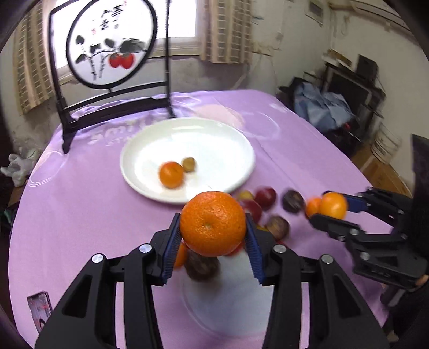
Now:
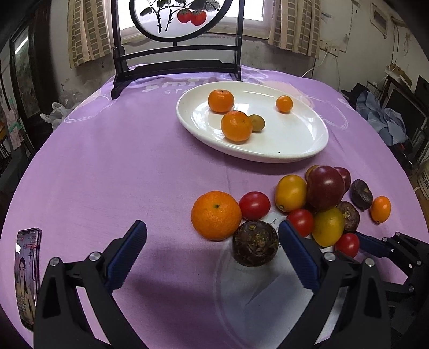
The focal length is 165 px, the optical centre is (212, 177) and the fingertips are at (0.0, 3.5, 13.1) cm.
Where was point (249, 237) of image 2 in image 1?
[194, 264]
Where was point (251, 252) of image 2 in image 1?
[199, 272]
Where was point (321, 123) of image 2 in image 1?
[247, 145]
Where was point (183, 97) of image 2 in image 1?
[124, 153]
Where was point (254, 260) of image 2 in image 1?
[203, 277]
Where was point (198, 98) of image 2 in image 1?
[137, 150]
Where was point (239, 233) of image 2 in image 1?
[189, 262]
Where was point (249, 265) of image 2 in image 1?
[201, 280]
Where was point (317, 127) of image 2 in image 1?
[244, 150]
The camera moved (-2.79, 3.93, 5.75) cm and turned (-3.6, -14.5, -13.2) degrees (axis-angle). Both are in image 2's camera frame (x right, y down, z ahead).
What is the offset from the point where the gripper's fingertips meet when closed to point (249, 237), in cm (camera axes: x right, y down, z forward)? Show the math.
Match in image 1: (194, 264)
Lens distortion: too large to triangulate
Depth by eye ≈ 12.8 cm
Right of the camera ≈ 3.1 cm
Down from the camera ≈ 5.0 cm
Offset = (right, down, depth) − fingertips = (3.1, 5.0, 12.8) − (0.0, 3.5, 13.1) = (3.1, 1.5, -0.3) cm
Is that point where the fingertips would close? maybe
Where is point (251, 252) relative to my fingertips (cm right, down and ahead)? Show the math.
Match in image 1: (199, 272)
Lens distortion: too large to triangulate
Depth by eye ≈ 12.1 cm
Right of the camera ≈ 3.2 cm
Down from the camera ≈ 6.1 cm
Offset = (right, down, depth) − fingertips = (3.2, 6.1, 12.1) − (0.0, 3.5, 13.1) = (3.2, 2.6, -1.0) cm
Is that point where the fingertips would close? no
